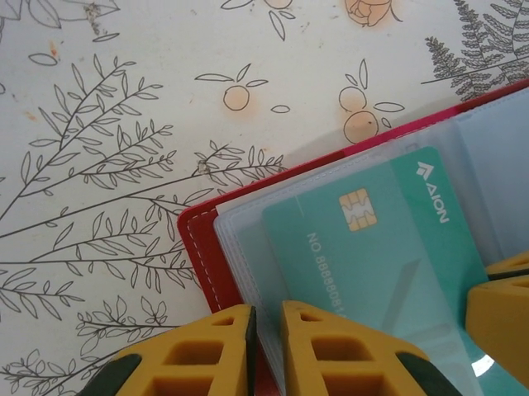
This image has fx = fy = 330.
Within 2 inches, is the end effector aimed at the red cover seen at <195, 220>?
[A] Yes
[B] No
=> [A] Yes
How far is the teal credit card seen at <374, 247> from the end of the gripper fingers?
[A] 1.5 inches
[B] 0.4 inches
[C] 0.6 inches
[D] 0.9 inches
=> [A] 1.5 inches
How far forward along the tool axis does the red cover seen at <195, 220> sit relative to the gripper's fingertips?
[A] 1.7 inches
[B] 0.7 inches
[C] 1.1 inches
=> [B] 0.7 inches
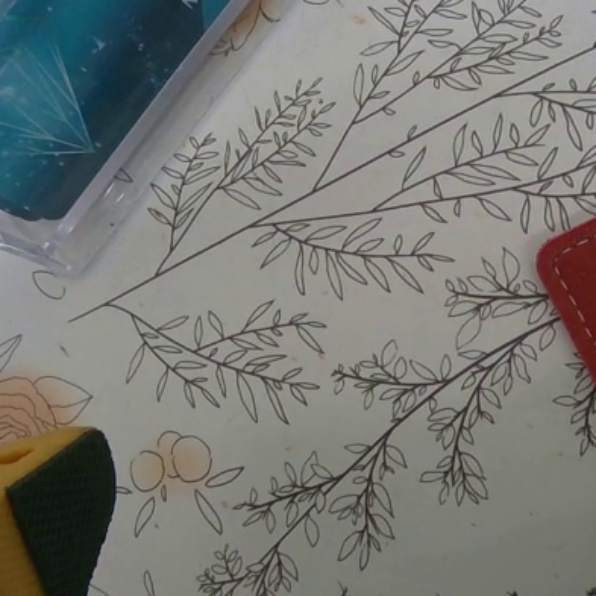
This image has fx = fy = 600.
Within 1.6 inches, is the end effector aimed at the teal credit card seen at <18, 126>?
[A] No
[B] Yes
=> [A] No
How far forward along the tool axis does the teal credit card seen at <18, 126> sit relative to the gripper's fingertips?
[A] 1.8 inches
[B] 7.9 inches
[C] 16.6 inches
[D] 3.8 inches
=> [A] 1.8 inches
